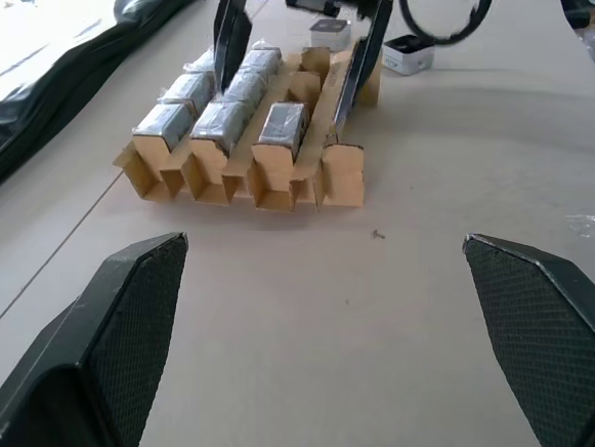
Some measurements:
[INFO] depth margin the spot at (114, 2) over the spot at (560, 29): 0.099 m.
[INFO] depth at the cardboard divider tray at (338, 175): 0.250 m.
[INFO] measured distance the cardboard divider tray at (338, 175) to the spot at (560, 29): 0.362 m.
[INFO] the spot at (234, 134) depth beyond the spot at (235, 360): 0.072 m.
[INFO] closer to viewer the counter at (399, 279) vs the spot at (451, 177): The counter at (399, 279).
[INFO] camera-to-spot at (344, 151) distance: 0.236 m.
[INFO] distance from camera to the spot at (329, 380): 0.183 m.
